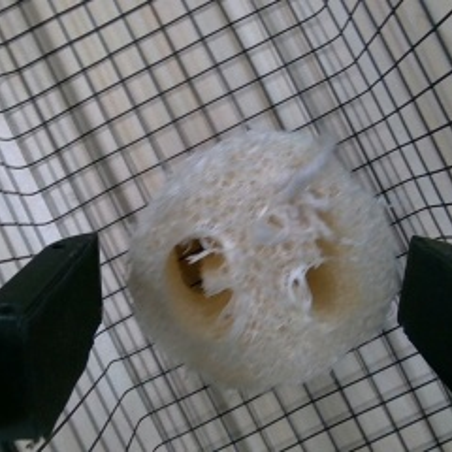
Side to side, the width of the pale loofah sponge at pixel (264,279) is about 5.8cm.
